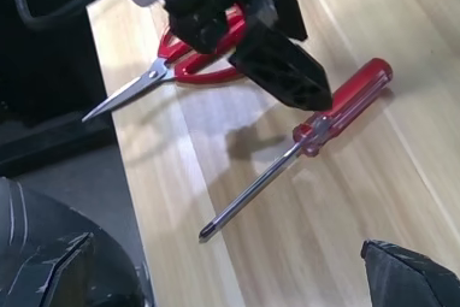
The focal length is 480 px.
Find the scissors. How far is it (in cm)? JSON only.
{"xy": [177, 64], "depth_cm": 38.5}
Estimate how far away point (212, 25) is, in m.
0.265
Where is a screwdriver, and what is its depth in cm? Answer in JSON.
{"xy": [372, 77], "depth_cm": 33.0}
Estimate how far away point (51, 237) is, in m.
0.429
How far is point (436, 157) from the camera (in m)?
0.315
